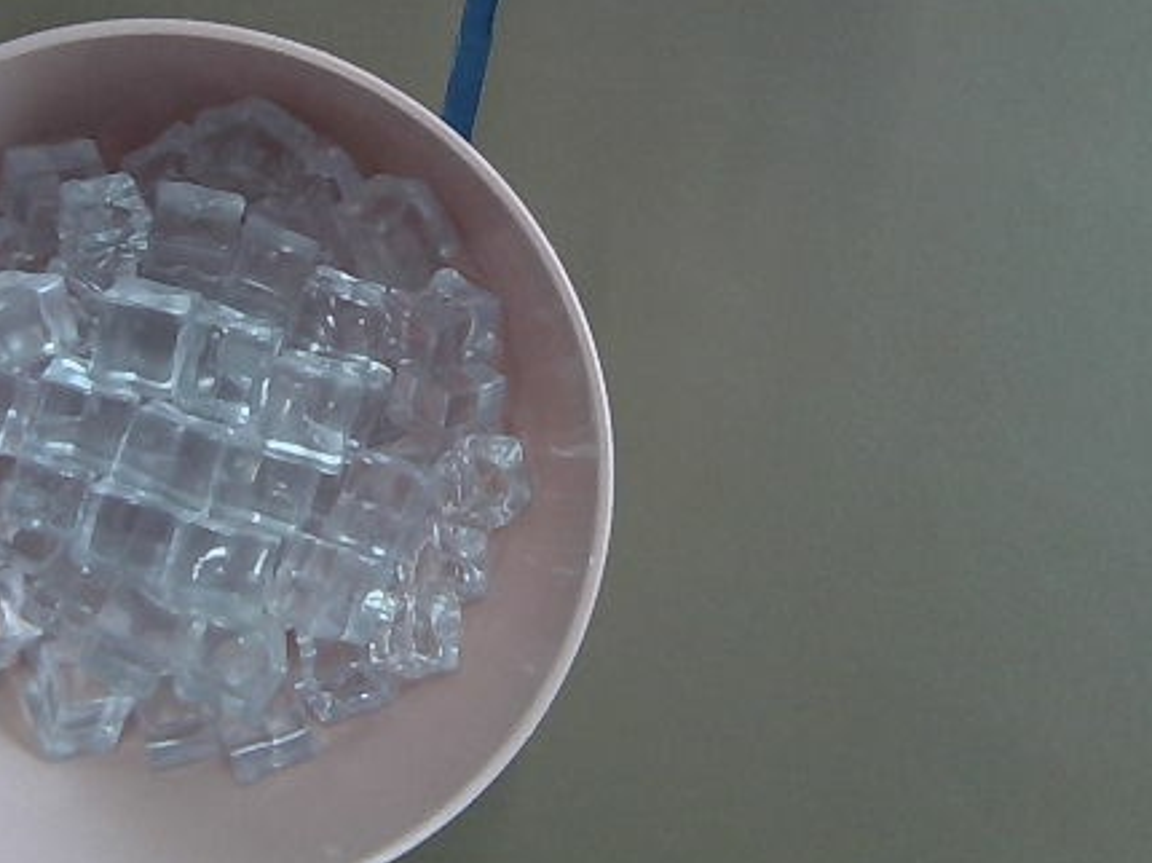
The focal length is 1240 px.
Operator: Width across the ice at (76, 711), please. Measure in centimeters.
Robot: I'd estimate 3cm.
